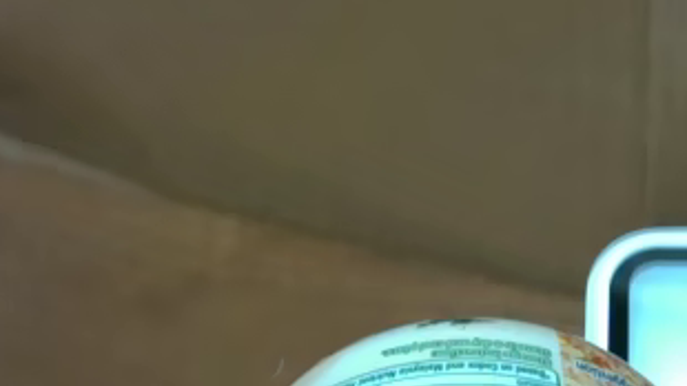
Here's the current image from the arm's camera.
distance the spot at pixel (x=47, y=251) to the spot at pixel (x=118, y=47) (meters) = 0.136
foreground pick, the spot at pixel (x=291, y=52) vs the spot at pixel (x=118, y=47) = spot at pixel (x=291, y=52)
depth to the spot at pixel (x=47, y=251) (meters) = 0.489
